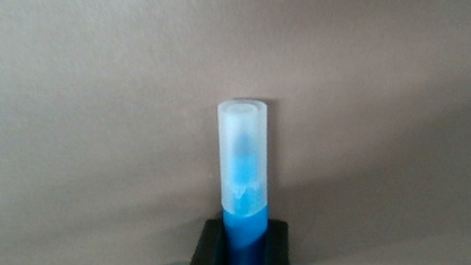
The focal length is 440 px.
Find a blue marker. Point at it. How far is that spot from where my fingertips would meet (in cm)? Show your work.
Where the fingertips would meet: at (249, 248), depth ≈ 16.4 cm
Blue marker: at (241, 116), depth ≈ 13.7 cm
Ahead = object depth − fingertip depth = 13.7 − 16.4 = -2.7 cm
Right of the fingertips ≈ 0.0 cm
Down from the fingertips ≈ -5.1 cm
Distance = √(ahead² + right² + down²) = √((-2.7)² + 0.0² + (-5.1)²) = 5.8 cm
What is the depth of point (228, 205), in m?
0.143
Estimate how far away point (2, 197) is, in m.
0.165
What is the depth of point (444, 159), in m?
0.146
